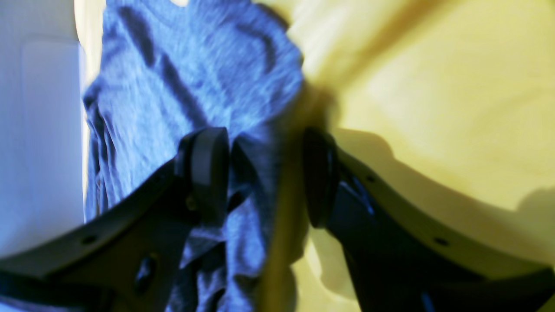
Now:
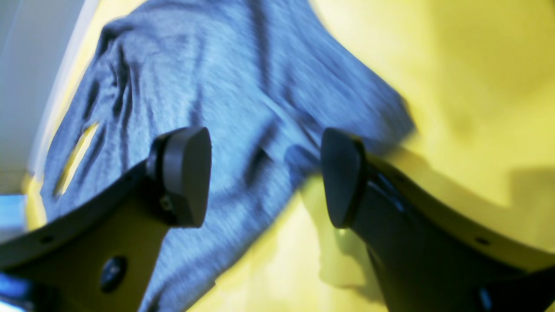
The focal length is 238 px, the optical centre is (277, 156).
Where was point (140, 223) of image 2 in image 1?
on the gripper
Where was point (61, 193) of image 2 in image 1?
hidden
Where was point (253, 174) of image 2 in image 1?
hidden
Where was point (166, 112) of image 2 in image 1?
[128, 141]
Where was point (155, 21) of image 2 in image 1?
[105, 73]
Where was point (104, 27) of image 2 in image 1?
[84, 97]
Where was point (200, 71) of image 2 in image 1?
[134, 95]
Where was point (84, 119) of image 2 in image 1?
[97, 175]
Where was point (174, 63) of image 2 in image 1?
[122, 98]
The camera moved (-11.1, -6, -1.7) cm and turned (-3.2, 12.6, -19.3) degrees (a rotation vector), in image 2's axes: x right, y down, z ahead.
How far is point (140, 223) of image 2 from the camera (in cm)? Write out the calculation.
Match in image 1: it moves with the camera, so can't triangulate
Depth by eye ≈ 7.6 cm
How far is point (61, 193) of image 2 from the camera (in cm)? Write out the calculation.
Match in image 1: hidden, so can't triangulate
Depth by eye ≈ 41.3 cm
